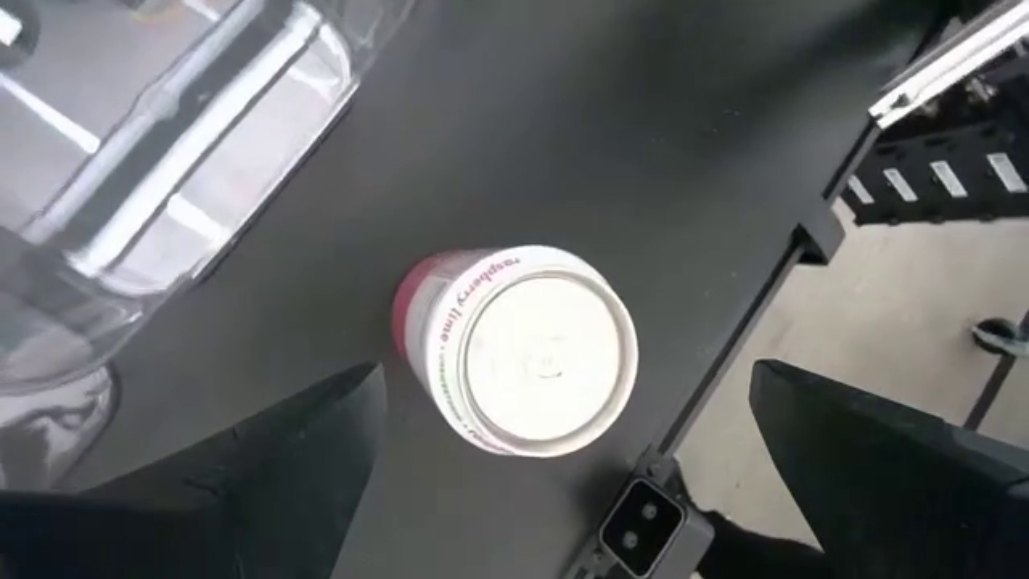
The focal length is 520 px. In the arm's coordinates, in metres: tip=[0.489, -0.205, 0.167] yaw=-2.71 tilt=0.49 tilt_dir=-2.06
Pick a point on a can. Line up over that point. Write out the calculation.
Can: pixel (512, 322)
Spot straight below the gripper: (505, 359)
Offset right in the picture ≈ 0.001 m
Offset up in the picture ≈ 0.010 m
Picture right, in the arm's axes = (cos(yaw), sin(yaw)) = (cos(-2.71), sin(-2.71)) = (-0.908, -0.418)
Picture up, in the arm's axes = (-sin(yaw), cos(yaw)) = (0.418, -0.908)
Move = offset right × picture right + offset up × picture up = 0.001 × (-0.908, -0.418) + 0.010 × (0.418, -0.908) = (0.003, -0.009) m
Target = tip + move = (0.489, -0.205) + (0.003, -0.009) = (0.492, -0.214) m
Length of the move = √(0.003² + (-0.009)²) = 0.009 m
Lined up to begin with (within 0.02 m)? 0.009 < 0.02, so yes
